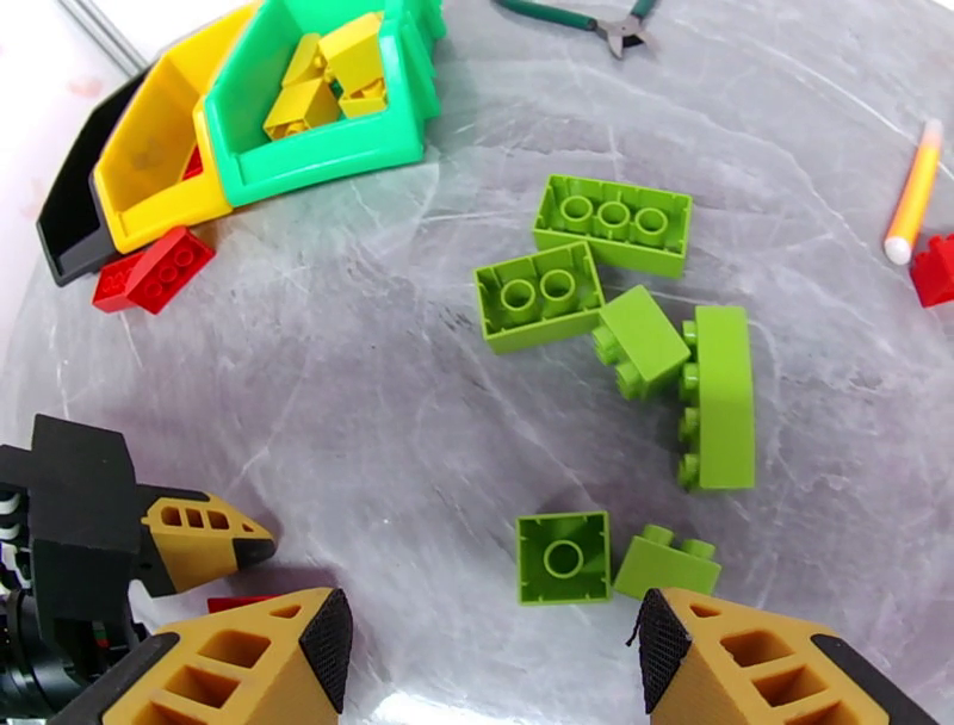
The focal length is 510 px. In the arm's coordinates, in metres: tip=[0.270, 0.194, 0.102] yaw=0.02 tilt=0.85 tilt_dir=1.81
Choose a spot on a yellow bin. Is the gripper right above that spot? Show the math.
Yellow bin: at (141, 185)
Where the gripper would land: (551, 583)
Offset right in the picture ~ -0.282 m
Offset up in the picture ~ 0.241 m
Picture right, in the arm's axes = (cos(yaw), sin(yaw)) = (cos(0.02), sin(0.02)) = (1.000, 0.020)
Picture up, in the arm's axes = (-sin(yaw), cos(yaw)) = (-0.020, 1.000)
Move = offset right * picture right + offset up * picture up = -0.282 * (1.000, 0.020) + 0.241 * (-0.020, 1.000) = (-0.287, 0.235) m
Goal = tip + move = (0.270, 0.194) + (-0.287, 0.235) = (-0.017, 0.429) m
Length of the move = sqrt((-0.287)**2 + 0.235**2) = 0.371 m
Lined up (within 0.02 m)? 0.371 >= 0.02, so no
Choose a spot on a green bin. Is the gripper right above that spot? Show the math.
Green bin: at (260, 167)
Where the gripper would land: (551, 583)
Offset right in the picture ~ -0.143 m
Offset up in the picture ~ 0.199 m
Picture right, in the arm's axes = (cos(yaw), sin(yaw)) = (cos(0.02), sin(0.02)) = (1.000, 0.020)
Picture up, in the arm's axes = (-sin(yaw), cos(yaw)) = (-0.020, 1.000)
Move = offset right * picture right + offset up * picture up = -0.143 * (1.000, 0.020) + 0.199 * (-0.020, 1.000) = (-0.147, 0.196) m
Goal = tip + move = (0.270, 0.194) + (-0.147, 0.196) = (0.123, 0.390) m
Length of the move = sqrt((-0.147)**2 + 0.196**2) = 0.245 m
Lined up (within 0.02 m)? 0.245 >= 0.02, so no
